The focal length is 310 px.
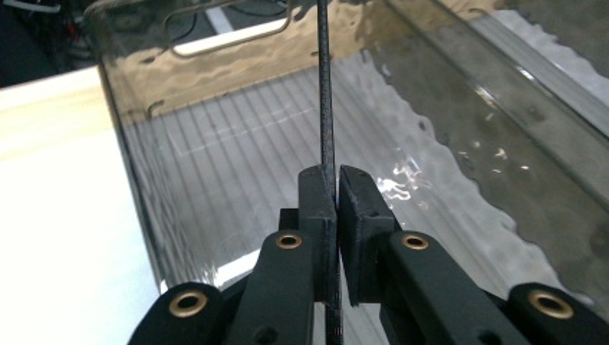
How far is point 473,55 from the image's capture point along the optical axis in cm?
17.2

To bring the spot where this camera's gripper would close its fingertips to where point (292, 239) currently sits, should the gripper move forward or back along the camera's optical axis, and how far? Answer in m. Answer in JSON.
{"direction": "back", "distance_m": 0.040}

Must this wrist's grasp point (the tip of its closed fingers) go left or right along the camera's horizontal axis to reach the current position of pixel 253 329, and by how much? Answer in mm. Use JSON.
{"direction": "left", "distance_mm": 18}

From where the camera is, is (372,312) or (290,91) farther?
(290,91)

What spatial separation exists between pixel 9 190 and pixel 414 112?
0.249 meters

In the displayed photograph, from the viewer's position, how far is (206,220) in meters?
0.182

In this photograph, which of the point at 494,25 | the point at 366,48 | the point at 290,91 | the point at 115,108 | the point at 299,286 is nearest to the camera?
the point at 299,286

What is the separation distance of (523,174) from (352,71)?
0.463 ft

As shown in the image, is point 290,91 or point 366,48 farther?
point 290,91

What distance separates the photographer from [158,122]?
216mm

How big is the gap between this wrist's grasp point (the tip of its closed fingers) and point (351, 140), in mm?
109

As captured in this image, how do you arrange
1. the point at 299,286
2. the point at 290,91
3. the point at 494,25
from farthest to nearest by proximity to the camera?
the point at 494,25 > the point at 290,91 > the point at 299,286

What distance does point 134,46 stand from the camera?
188 mm

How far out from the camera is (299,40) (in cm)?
23.8

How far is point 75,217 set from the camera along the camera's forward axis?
0.587 feet

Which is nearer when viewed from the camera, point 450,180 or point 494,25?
point 450,180

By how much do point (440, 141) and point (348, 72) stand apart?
0.322ft

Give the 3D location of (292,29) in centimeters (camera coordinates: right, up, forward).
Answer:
(-0.9, 10.5, 22.8)

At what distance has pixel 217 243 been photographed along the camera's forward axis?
17.6 cm

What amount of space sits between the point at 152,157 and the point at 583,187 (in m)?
0.214

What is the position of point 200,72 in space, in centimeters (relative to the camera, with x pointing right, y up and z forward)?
(-7.4, 7.1, 22.1)

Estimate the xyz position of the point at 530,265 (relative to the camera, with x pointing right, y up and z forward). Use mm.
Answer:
(132, -54, 180)

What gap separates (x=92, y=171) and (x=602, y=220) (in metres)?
0.259

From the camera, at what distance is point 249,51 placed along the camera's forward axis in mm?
227

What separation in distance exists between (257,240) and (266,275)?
119mm

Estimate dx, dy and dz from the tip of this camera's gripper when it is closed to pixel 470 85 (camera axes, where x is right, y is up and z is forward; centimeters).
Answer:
(6.9, 4.9, 3.4)

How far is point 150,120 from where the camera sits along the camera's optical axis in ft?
0.712
